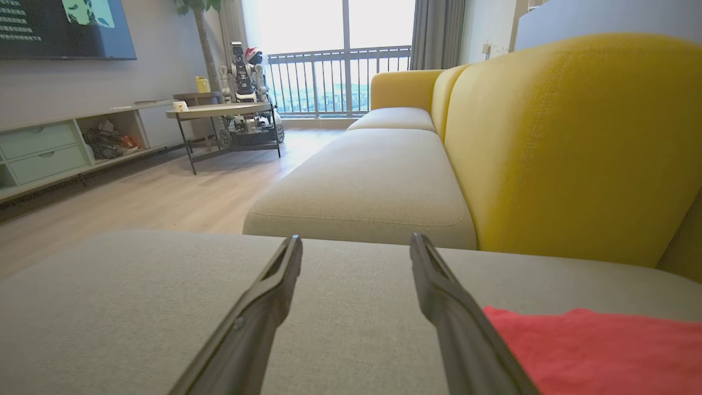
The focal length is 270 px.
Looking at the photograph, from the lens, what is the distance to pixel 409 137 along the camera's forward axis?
4.071 ft

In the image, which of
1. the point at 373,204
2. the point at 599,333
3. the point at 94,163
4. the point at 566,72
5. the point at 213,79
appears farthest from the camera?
the point at 213,79

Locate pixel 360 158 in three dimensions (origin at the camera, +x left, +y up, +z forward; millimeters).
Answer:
(-35, 136, 968)

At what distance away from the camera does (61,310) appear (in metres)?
0.317

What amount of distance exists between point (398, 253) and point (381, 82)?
2.400 metres

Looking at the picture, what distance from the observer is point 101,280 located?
0.372 m

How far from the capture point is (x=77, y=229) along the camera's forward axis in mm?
1341

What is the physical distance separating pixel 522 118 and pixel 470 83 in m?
0.551

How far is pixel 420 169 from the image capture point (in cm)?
82.5

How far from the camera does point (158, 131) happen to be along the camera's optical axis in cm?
225.0

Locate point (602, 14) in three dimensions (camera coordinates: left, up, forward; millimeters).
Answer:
(-662, 480, 678)

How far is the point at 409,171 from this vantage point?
80.8cm

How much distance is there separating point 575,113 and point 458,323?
46.5 cm

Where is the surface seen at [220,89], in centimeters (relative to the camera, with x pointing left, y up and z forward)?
(143.6, 118.4, 297.0)

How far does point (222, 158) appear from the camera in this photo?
2379 mm

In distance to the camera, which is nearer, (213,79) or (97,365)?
(97,365)

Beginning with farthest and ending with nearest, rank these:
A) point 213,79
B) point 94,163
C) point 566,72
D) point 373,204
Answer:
point 213,79 > point 94,163 > point 373,204 > point 566,72

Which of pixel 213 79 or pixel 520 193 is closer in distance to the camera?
pixel 520 193

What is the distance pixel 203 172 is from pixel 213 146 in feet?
2.078

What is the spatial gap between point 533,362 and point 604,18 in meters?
0.911

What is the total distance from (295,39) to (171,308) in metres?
3.743

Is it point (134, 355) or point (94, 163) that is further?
point (94, 163)

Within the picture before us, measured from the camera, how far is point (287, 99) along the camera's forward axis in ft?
12.021
